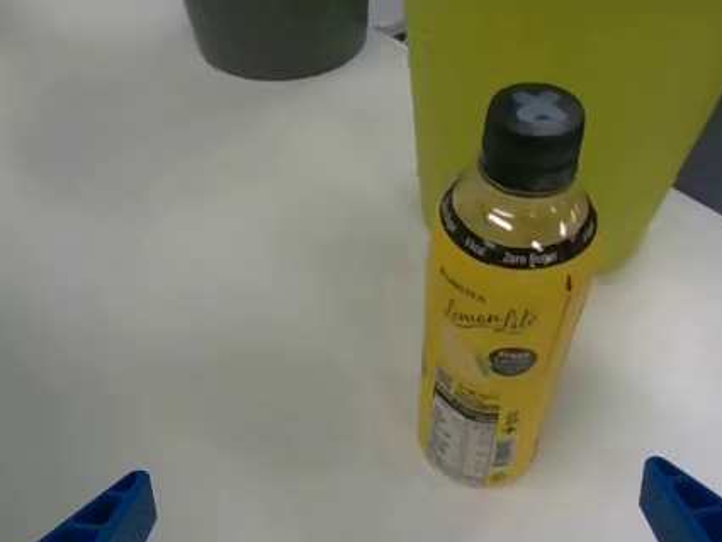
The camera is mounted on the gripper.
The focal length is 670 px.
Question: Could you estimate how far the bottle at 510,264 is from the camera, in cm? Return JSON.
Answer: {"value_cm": 21.8}

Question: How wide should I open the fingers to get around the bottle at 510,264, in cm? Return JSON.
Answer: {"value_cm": 5.7}

